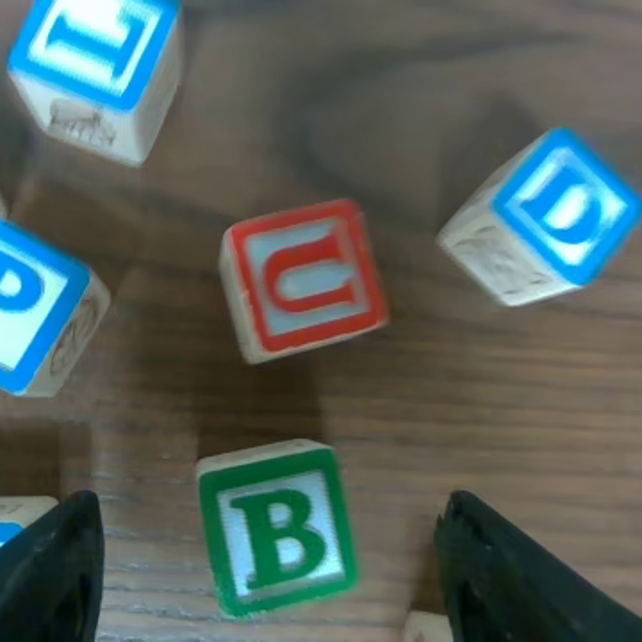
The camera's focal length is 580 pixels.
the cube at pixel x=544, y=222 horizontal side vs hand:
right
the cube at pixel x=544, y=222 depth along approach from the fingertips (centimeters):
6.4
